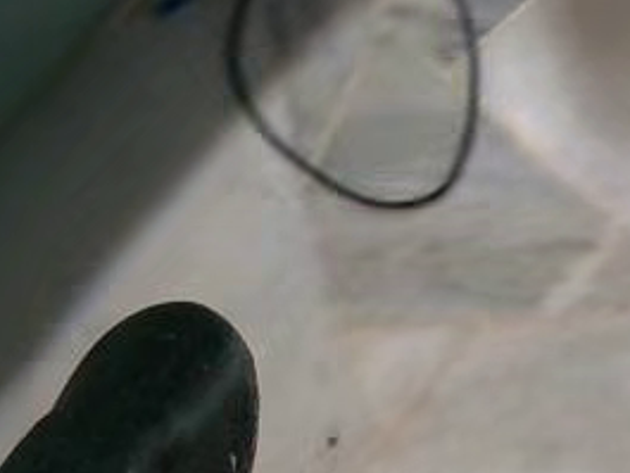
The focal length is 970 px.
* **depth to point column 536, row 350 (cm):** 61.3
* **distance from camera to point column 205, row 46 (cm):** 69.2
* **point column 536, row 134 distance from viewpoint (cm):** 62.4
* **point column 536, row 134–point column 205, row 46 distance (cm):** 23.3
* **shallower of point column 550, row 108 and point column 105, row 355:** point column 105, row 355
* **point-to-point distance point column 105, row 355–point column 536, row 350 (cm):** 54.7
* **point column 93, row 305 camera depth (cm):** 71.3
